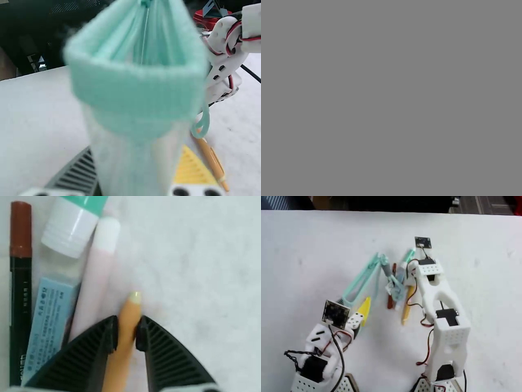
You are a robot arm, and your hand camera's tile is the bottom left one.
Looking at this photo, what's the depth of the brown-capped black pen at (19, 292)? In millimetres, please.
132 mm.
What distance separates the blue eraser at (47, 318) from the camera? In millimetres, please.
130 mm.
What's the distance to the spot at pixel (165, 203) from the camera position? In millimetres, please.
134 mm.
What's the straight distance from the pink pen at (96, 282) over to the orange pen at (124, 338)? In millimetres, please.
36 mm.
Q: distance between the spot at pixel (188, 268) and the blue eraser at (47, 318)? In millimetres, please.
88 mm.
